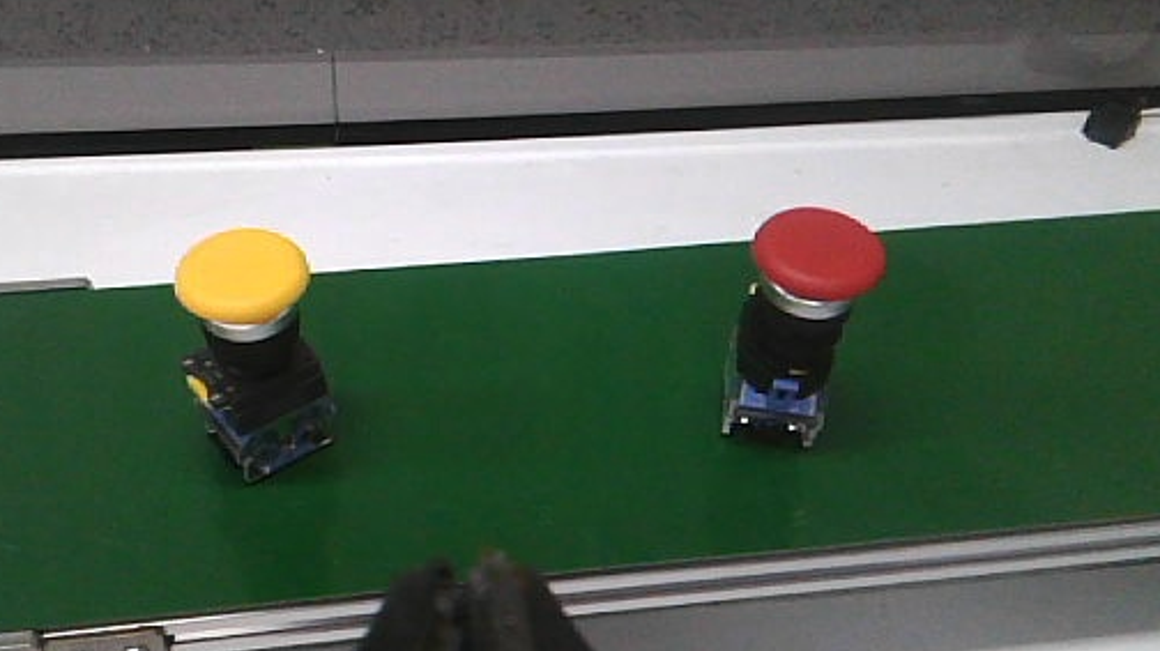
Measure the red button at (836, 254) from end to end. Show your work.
Real size ≈ 3.7 cm
Edges: (753, 254), (884, 254)
Apparent size = 884 − 753 = 131 px
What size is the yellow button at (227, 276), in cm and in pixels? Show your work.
Real size ≈ 3.7 cm
Edges: (178, 276), (309, 276)
Apparent size = 309 − 178 = 131 px
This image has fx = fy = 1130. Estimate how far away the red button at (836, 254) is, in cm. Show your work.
Depth = focal length × real size / apparent size = 1130 × 3.7 / 131 = 31.9 cm
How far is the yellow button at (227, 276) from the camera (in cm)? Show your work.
Depth = focal length × real size / apparent size = 1130 × 3.7 / 131 = 31.9 cm
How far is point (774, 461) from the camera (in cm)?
37.0
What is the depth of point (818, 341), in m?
0.34
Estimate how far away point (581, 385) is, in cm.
39.3
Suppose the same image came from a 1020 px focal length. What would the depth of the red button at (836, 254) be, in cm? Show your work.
Depth = focal length × real size / apparent size = 1020 × 3.7 / 131 = 28.8 cm
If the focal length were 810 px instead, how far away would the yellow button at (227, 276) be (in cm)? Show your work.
Depth = focal length × real size / apparent size = 810 × 3.7 / 131 = 22.9 cm
